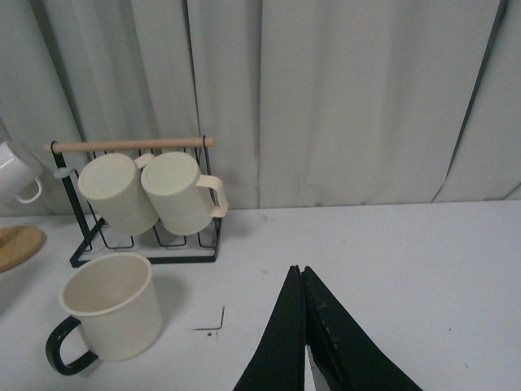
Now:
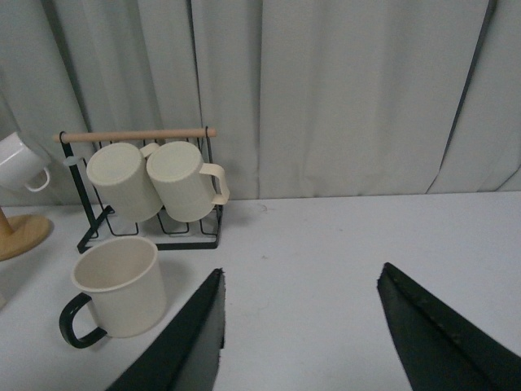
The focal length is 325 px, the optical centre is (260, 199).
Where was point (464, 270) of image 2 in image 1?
[474, 285]
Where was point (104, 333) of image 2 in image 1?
[95, 357]
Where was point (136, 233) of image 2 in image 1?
[131, 246]
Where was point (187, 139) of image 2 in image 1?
[184, 149]
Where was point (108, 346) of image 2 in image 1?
[100, 371]
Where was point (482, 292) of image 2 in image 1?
[494, 309]
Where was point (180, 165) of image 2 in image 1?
[176, 177]
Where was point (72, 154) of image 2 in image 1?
[64, 165]
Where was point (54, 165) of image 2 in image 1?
[46, 175]
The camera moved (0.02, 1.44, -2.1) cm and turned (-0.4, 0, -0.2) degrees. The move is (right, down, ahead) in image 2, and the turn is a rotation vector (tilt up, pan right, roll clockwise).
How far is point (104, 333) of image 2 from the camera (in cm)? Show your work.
Same point in image 1: (95, 357)
Lens distortion: small
Without the rotation = (95, 357) rotated by (0.4, 0, 0.2) degrees = (95, 354)
Shift in y = 354 - 333 = 21 px
Pixels from centre = 354 - 199 = 155 px
Depth = (focal length * move down - pixels from centre * move ahead) / shift = (325 * 1.44 - 155 * (-2.1)) / 21 = (468 - (-325.5)) / 21 = 793.5 / 21 = 37.8 cm
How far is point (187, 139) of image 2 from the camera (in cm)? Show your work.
Same point in image 1: (184, 149)
Lens distortion: small
Without the rotation = (184, 149) rotated by (0.4, 0, 0.2) degrees = (184, 146)
Shift in y = 146 - 139 = 7 px, too small to triangulate
Depth: about 49.7 cm
